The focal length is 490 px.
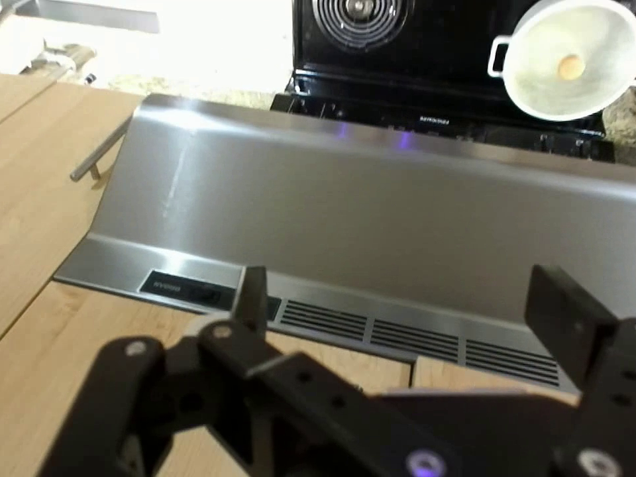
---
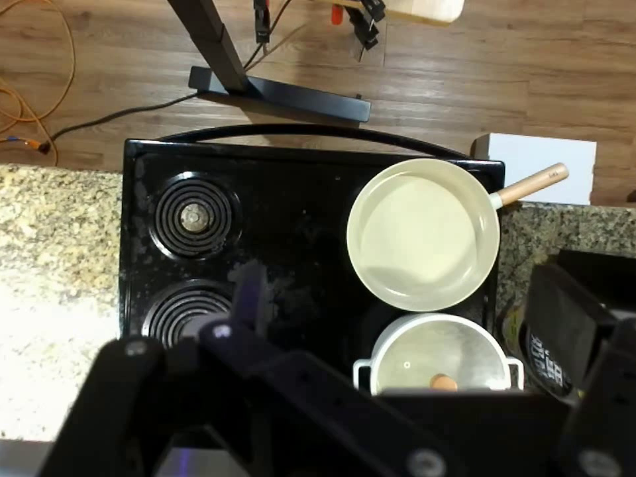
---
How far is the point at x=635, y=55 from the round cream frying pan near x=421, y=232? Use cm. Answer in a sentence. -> The vector from the point at x=635, y=55 to the round cream frying pan near x=421, y=232 has a length of 151.2cm.
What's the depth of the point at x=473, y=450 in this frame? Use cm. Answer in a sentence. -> From the viewpoint of this photo, the point at x=473, y=450 is 8.3cm away.
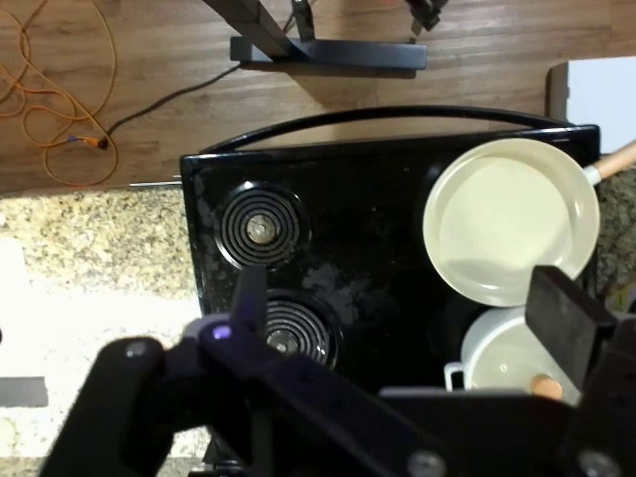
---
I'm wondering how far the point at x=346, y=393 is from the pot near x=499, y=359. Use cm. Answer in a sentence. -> The estimated distance from the point at x=346, y=393 to the pot near x=499, y=359 is 81.5cm.
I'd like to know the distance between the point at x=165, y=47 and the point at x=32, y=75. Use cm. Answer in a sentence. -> The actual distance between the point at x=165, y=47 and the point at x=32, y=75 is close to 50.8cm.
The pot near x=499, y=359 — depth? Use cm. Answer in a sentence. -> In camera coordinates, the pot near x=499, y=359 has a depth of 82.5cm.
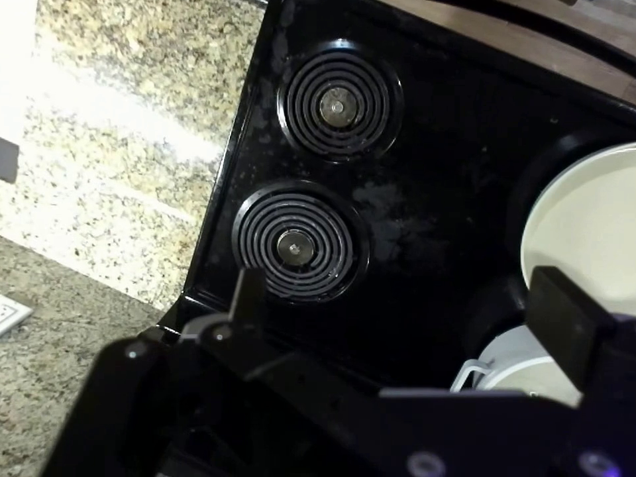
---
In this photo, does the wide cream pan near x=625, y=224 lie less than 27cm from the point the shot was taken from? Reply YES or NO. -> NO
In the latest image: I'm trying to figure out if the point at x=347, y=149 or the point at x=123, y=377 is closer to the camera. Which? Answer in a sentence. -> In the depth comparison of the point at x=347, y=149 and the point at x=123, y=377, the closer one is the point at x=123, y=377.
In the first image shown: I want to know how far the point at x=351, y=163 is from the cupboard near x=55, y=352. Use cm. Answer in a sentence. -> A string stretched from the point at x=351, y=163 to the cupboard near x=55, y=352 would measure 33.4cm.
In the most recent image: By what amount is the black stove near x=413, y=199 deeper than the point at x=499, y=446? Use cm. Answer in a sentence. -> Behind the point at x=499, y=446, at a greater camera distance, sits the black stove near x=413, y=199, by 65.3cm.
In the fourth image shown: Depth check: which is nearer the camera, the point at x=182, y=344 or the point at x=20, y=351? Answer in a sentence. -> Of the point at x=182, y=344 and the point at x=20, y=351, the shallower in depth is the point at x=182, y=344.
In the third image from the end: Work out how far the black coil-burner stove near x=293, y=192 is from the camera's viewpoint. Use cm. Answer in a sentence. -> Measured from the camera, the black coil-burner stove near x=293, y=192 is 96.4cm away.
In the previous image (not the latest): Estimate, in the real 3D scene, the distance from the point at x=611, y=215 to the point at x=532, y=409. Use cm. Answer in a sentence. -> The straight-line distance between the point at x=611, y=215 and the point at x=532, y=409 is 99.0cm.
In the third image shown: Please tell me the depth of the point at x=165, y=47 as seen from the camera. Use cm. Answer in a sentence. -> The depth of the point at x=165, y=47 is 171.0cm.
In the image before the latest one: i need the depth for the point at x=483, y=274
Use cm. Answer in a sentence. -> The distance between the lens and the point at x=483, y=274 is 88.6cm.
